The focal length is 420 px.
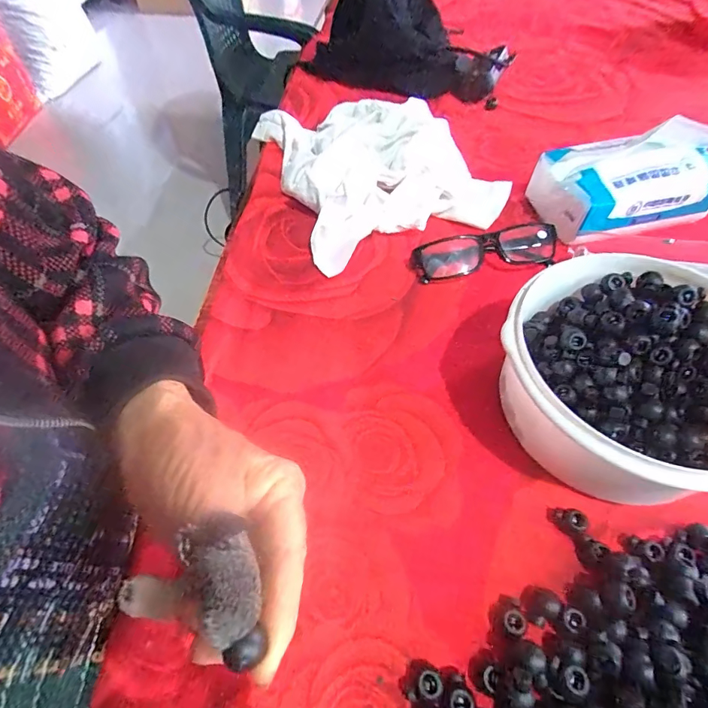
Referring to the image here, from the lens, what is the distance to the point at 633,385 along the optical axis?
0.267m

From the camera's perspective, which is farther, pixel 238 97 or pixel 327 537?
pixel 238 97

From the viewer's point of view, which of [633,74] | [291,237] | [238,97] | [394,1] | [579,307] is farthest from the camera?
[238,97]

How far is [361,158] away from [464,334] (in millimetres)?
220

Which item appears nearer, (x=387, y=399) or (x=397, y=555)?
(x=397, y=555)

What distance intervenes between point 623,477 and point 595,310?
115mm

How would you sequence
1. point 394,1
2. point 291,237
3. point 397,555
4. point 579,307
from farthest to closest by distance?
point 394,1 → point 291,237 → point 579,307 → point 397,555

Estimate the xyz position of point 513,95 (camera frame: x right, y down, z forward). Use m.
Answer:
(0.238, -0.383, 0.635)

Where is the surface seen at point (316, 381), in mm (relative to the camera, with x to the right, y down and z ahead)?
(-28, 21, 326)

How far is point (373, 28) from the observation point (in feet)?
2.034

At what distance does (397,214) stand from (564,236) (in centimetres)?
16.9

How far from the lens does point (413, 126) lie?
1.465ft

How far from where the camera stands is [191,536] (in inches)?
6.59

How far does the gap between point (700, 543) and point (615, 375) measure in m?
0.107

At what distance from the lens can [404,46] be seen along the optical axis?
0.623 m

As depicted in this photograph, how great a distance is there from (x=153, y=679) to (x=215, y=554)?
0.343 feet

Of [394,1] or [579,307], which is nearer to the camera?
[579,307]

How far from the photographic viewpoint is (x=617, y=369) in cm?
26.6

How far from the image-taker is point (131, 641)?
21.9 centimetres

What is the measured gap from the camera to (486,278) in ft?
1.258

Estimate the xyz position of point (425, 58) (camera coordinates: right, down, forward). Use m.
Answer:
(0.103, -0.424, 0.618)

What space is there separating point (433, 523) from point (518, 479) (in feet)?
0.213

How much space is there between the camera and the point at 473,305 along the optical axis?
1.212 feet
